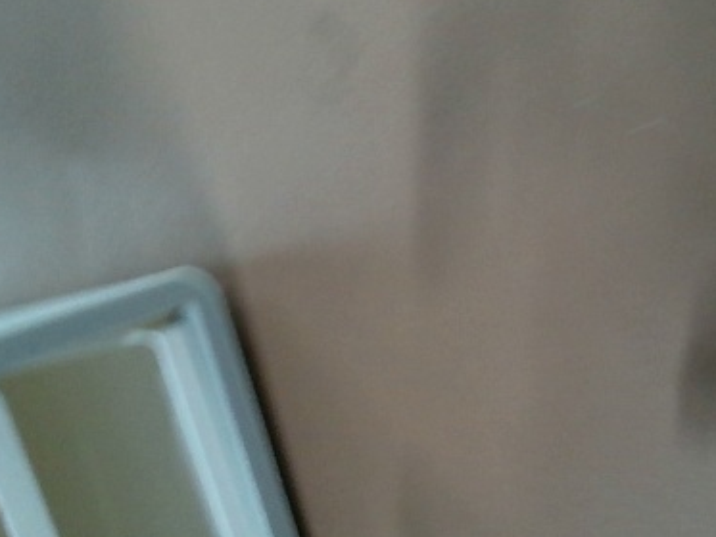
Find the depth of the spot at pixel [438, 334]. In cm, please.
21.9 centimetres
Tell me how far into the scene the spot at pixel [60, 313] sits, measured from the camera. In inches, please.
10.0 inches
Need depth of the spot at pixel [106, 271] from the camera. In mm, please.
371 millimetres
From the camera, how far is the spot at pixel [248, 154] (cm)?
26.5 centimetres
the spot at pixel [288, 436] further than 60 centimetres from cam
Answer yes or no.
no
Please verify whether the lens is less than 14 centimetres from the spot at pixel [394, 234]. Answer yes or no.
no
